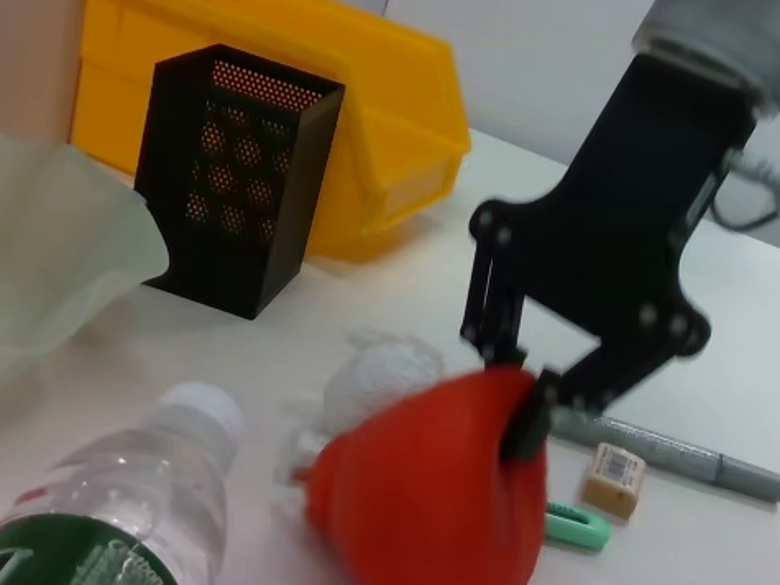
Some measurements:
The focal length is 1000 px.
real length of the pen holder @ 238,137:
12.9 cm.
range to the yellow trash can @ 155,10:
56.4 cm.
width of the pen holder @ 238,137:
9.1 cm.
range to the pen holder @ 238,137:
45.9 cm.
